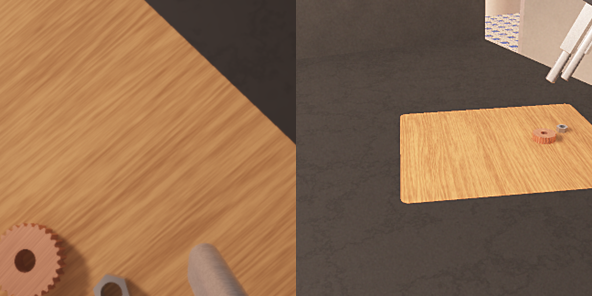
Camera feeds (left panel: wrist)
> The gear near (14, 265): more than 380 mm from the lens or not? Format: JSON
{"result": false}
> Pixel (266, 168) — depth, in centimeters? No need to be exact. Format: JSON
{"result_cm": 21}
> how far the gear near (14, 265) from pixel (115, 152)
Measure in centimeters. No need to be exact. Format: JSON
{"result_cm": 8}
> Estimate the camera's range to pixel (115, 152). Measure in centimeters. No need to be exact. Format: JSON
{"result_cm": 22}
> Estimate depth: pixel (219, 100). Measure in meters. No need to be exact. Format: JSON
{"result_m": 0.22}
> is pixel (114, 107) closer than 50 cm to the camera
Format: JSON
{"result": true}
